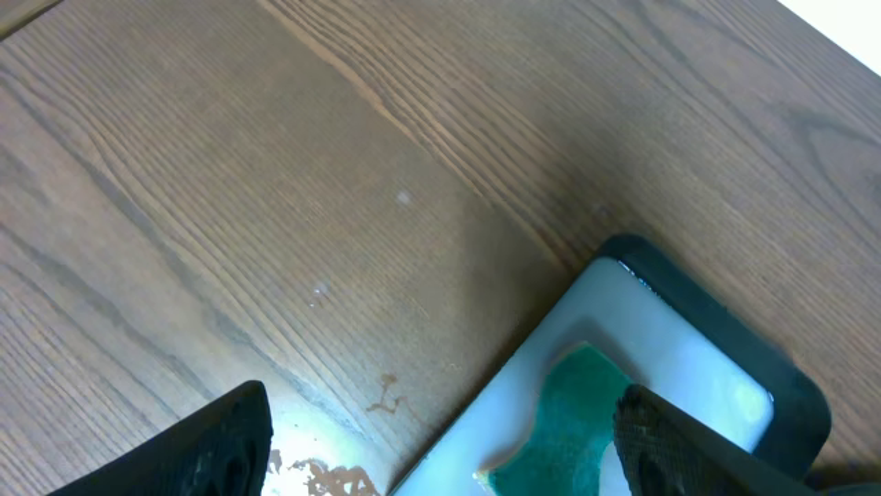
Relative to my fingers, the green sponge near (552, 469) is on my right.
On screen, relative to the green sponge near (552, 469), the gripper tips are higher.
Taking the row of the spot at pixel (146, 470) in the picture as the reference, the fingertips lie above it.
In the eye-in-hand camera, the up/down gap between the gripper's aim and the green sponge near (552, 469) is 7.5 inches down.
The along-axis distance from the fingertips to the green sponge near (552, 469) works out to 5.2 inches.
